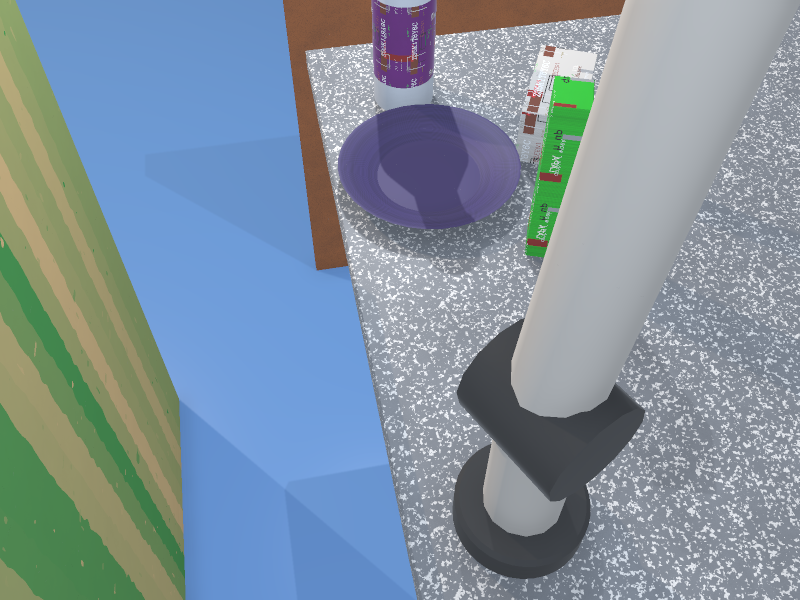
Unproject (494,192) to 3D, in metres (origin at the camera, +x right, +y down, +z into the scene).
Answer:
(0.108, -0.122, 0.920)

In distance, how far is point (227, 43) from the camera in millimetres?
2523

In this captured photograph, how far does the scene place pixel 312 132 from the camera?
5.317 ft

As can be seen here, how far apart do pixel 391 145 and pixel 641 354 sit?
39.1 cm

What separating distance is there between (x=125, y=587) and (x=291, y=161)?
4.421ft

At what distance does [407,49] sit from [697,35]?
0.675 m

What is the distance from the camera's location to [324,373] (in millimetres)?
1769

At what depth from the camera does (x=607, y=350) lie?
456 millimetres

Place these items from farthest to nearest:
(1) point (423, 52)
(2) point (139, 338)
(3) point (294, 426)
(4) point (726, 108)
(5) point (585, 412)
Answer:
(3) point (294, 426) → (2) point (139, 338) → (1) point (423, 52) → (5) point (585, 412) → (4) point (726, 108)

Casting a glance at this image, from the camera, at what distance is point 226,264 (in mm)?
1962

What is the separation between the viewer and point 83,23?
2.589m

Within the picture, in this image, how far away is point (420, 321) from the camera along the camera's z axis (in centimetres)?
82.4

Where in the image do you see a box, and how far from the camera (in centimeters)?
(557, 156), 76.4 centimeters

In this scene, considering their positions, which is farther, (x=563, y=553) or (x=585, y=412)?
(x=563, y=553)

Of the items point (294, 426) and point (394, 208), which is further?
point (294, 426)

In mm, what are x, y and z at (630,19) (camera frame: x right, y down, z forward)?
(95, -116, 334)

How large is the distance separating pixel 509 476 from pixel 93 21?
2.494 metres

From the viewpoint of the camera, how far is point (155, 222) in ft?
6.720
